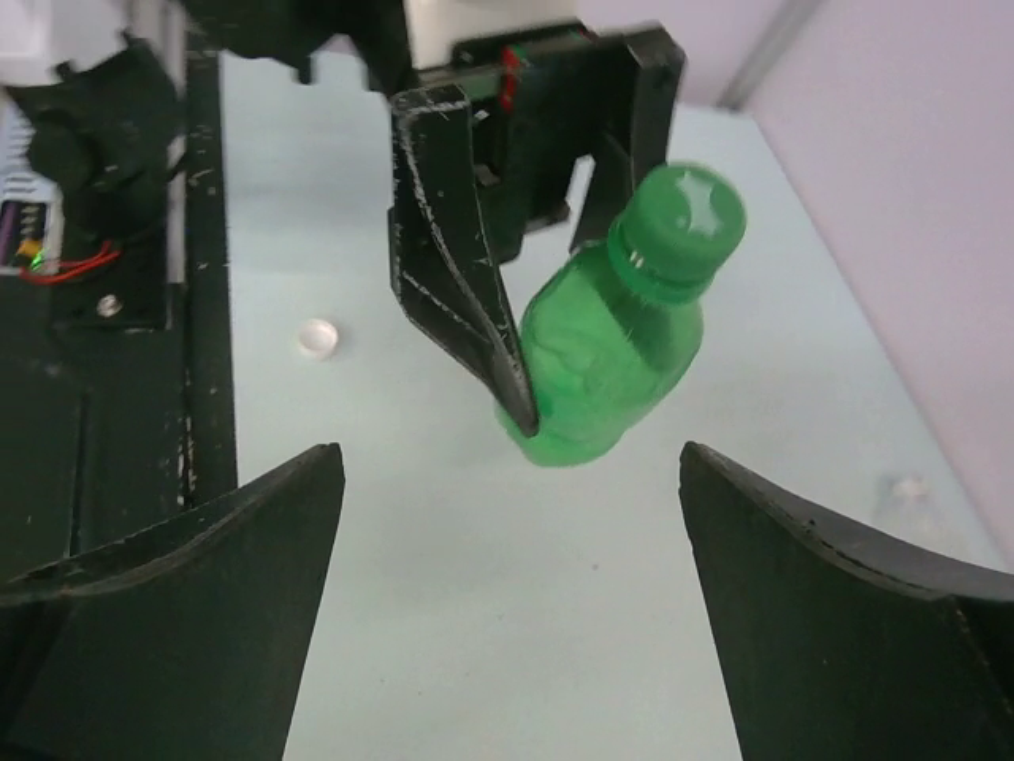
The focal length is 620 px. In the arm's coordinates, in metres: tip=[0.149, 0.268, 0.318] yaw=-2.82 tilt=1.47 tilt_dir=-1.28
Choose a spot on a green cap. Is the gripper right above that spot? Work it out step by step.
Green cap: pixel (682, 225)
Spot straight below the gripper: (363, 658)
Offset right in the image ≈ 0.034 m
Offset up in the image ≈ 0.050 m
Image right, in the arm's axes = (cos(yaw), sin(yaw)) = (cos(-2.82), sin(-2.82)) = (-0.949, -0.316)
Image up, in the arm's axes = (-sin(yaw), cos(yaw)) = (0.316, -0.949)
Move = offset right × image right + offset up × image up = 0.034 × (-0.949, -0.316) + 0.050 × (0.316, -0.949) = (-0.016, -0.058) m
Goal = tip + move = (0.149, 0.268) + (-0.016, -0.058) = (0.133, 0.210) m
Length of the move = √((-0.016)² + (-0.058)²) = 0.060 m
Lined up (within 0.02 m)? 0.060 ≥ 0.02, so no
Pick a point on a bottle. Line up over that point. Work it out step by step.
Bottle: pixel (610, 332)
Spot straight below the gripper: (363, 658)
Offset right in the image ≈ 0.034 m
Offset up in the image ≈ 0.049 m
Image right, in the arm's axes = (cos(yaw), sin(yaw)) = (cos(-2.82), sin(-2.82)) = (-0.949, -0.316)
Image up, in the arm's axes = (-sin(yaw), cos(yaw)) = (0.316, -0.949)
Move = offset right × image right + offset up × image up = 0.034 × (-0.949, -0.316) + 0.049 × (0.316, -0.949) = (-0.017, -0.057) m
Goal = tip + move = (0.149, 0.268) + (-0.017, -0.057) = (0.132, 0.211) m
Length of the move = √((-0.017)² + (-0.057)²) = 0.059 m
Lined up to begin with (within 0.02 m)? 0.059 ≥ 0.02, so no
